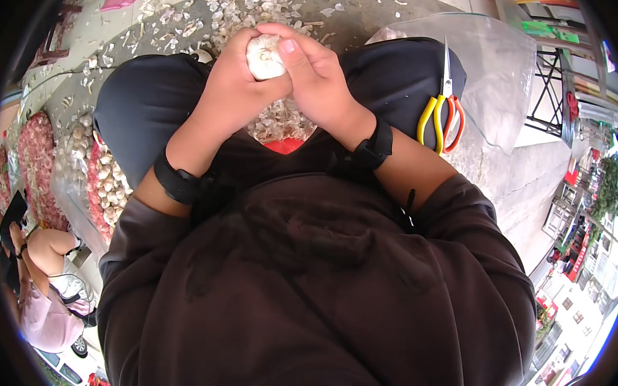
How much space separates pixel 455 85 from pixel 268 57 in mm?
265

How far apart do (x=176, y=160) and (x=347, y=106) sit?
0.623ft

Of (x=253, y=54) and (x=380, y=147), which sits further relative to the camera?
(x=380, y=147)

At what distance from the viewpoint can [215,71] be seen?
173 mm

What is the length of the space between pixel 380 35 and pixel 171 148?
0.607m

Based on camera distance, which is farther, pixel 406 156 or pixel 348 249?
pixel 406 156

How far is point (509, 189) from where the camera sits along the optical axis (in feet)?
3.674

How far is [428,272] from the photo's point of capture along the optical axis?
13.5 cm

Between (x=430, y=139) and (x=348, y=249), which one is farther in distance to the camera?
(x=430, y=139)

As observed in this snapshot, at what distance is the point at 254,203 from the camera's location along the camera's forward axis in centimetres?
23.4

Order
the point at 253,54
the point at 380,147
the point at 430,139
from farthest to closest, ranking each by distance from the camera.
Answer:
the point at 430,139 > the point at 380,147 > the point at 253,54

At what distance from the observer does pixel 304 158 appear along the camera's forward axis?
33.9 centimetres

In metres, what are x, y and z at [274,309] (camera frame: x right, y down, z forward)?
(-0.025, 0.082, 0.133)

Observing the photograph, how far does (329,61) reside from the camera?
183 millimetres

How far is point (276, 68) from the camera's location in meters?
0.182

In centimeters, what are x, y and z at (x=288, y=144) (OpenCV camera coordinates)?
(-6.7, -15.7, 67.4)

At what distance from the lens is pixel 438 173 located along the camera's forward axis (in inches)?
9.47

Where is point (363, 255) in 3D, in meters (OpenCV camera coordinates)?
(0.046, 0.054, 0.174)

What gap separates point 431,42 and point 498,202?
164.1cm

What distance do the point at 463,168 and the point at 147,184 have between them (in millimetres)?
1262

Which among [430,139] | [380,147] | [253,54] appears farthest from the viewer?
[430,139]

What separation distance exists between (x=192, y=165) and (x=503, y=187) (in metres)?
1.824

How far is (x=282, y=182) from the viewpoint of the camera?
0.274 metres
